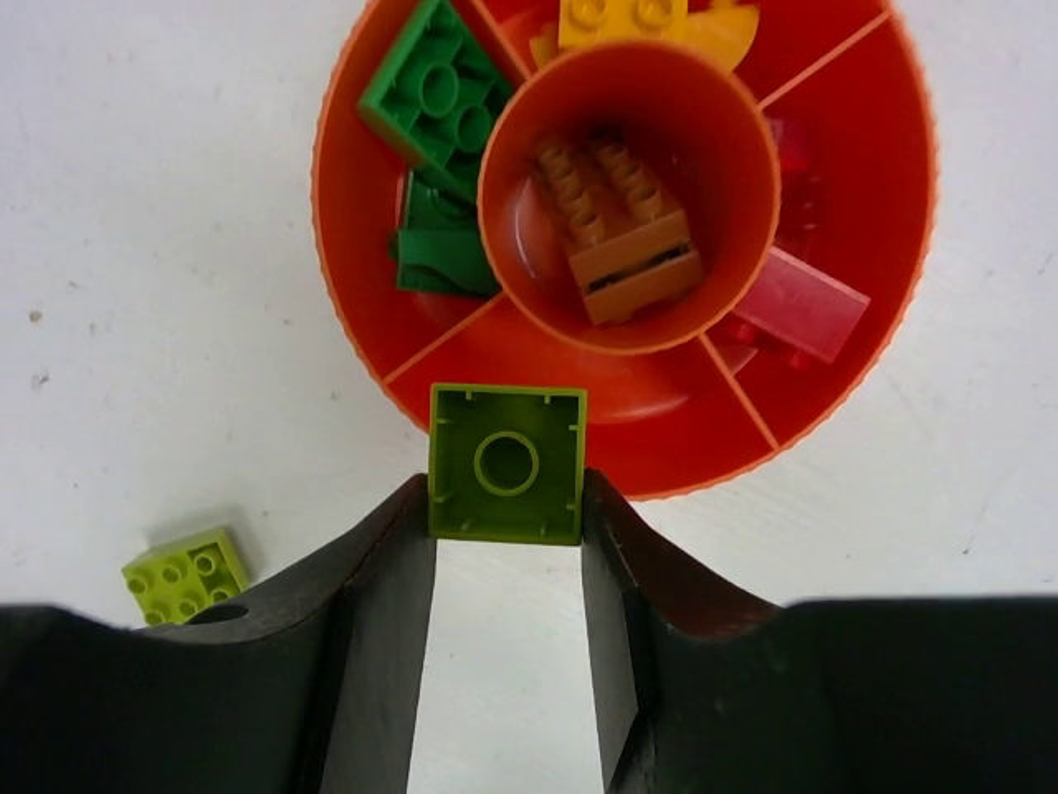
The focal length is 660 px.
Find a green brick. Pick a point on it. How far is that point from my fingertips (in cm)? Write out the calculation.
Where the fingertips would meet: at (509, 486), depth ≈ 14.9 cm
Green brick: at (505, 442), depth ≈ 13.7 cm
Forward = object depth − fingertip depth = 13.7 − 14.9 = -1.2 cm
Right of the fingertips ≈ -0.1 cm
Down from the fingertips ≈ -1.1 cm
Total distance = √(forward² + right² + down²) = √((-1.2)² + (-0.1)² + (-1.1)²) = 1.6 cm
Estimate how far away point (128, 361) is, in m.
0.270
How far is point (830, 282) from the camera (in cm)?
16.0
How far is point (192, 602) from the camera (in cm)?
27.1
